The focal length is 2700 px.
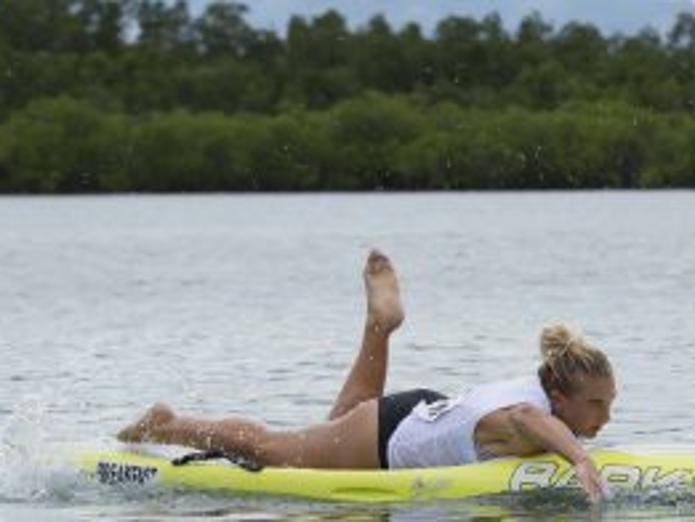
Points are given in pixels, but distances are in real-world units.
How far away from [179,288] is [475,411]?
106 feet

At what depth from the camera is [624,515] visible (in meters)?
14.2

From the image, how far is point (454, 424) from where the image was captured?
1464cm

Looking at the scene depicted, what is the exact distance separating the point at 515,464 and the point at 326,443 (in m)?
1.17

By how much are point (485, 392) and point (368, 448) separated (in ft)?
2.45

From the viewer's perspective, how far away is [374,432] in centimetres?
1488

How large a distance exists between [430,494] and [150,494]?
1908mm

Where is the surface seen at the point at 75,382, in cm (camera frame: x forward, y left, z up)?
(2609, 260, -116)

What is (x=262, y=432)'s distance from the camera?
50.9 ft

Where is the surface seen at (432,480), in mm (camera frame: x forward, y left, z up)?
(14576, -459, -1186)

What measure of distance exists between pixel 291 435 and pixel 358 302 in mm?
25665

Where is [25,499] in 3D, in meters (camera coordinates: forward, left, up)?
(15.86, 1.87, -1.39)

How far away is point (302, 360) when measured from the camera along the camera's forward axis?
28034 millimetres

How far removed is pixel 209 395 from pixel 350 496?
931cm

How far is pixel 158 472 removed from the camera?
1569 cm

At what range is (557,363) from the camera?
1377 centimetres

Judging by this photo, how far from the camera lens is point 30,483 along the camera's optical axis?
16.2 metres

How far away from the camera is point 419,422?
14.8m
